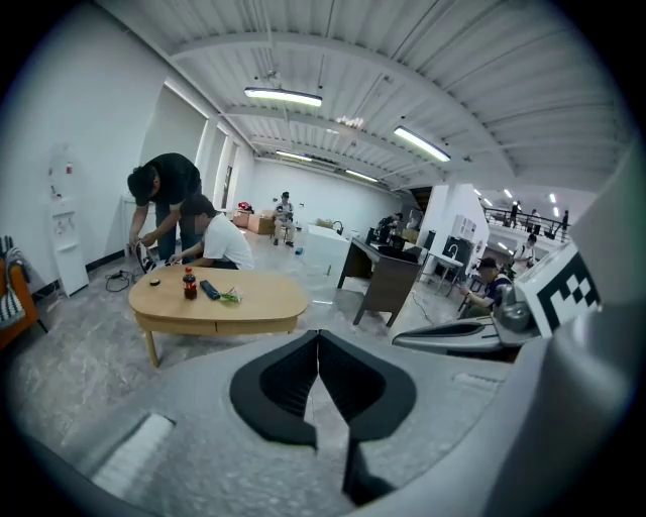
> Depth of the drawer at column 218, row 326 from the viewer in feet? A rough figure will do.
2
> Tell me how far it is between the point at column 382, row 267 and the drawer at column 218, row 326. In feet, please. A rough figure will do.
4
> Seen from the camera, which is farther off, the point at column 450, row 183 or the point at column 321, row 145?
point at column 321, row 145
